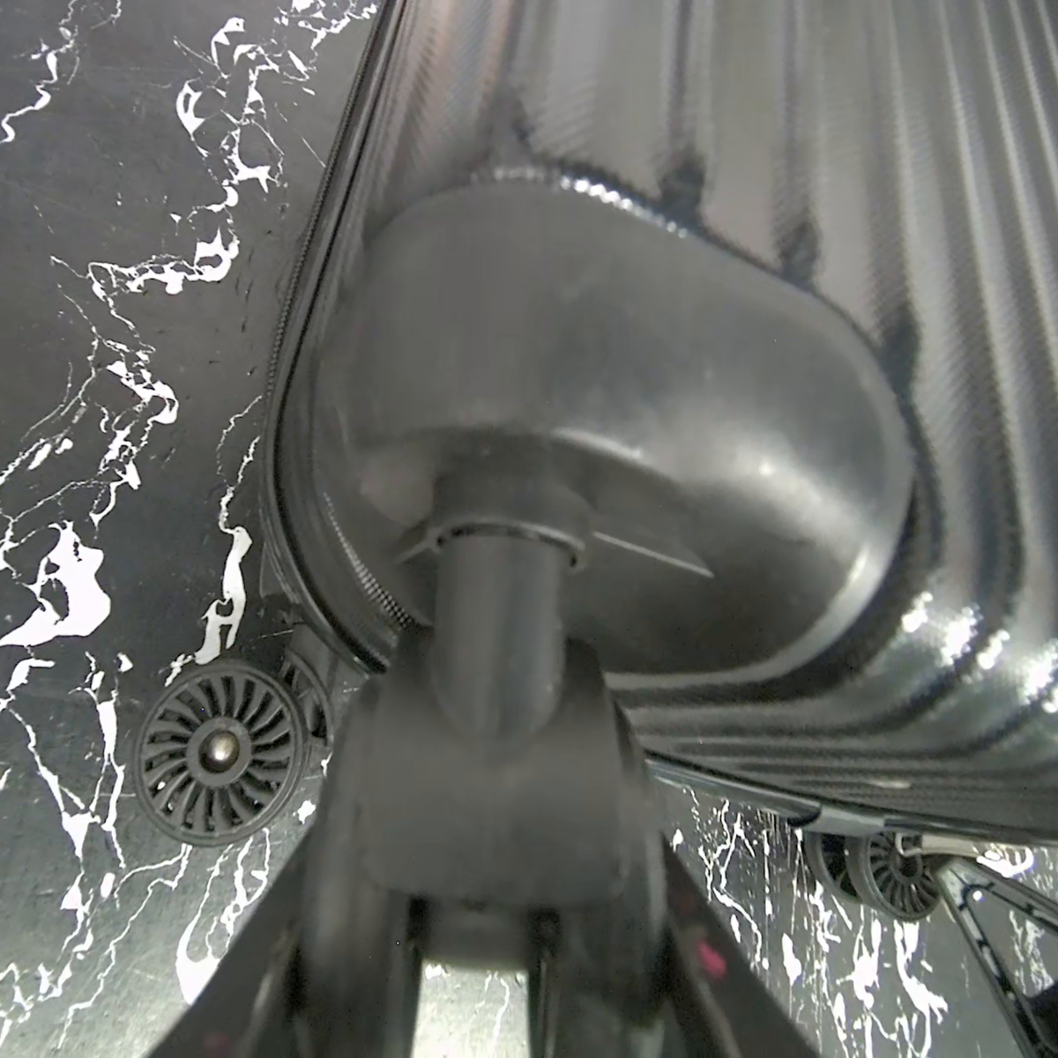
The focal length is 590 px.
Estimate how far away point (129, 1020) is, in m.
0.19
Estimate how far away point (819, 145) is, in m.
0.09
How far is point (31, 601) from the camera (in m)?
0.21
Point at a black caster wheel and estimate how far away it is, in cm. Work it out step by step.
Pixel: (219, 751)
Endpoints: (148, 714), (292, 796)
Size in the image = √((292 − 148)² + (796 − 714)²) = 166 px
Physical size ≈ 6.0 cm
Depth = focal length × physical size ÷ size in the image = 590 × 6.0 ÷ 166 = 21.3 cm
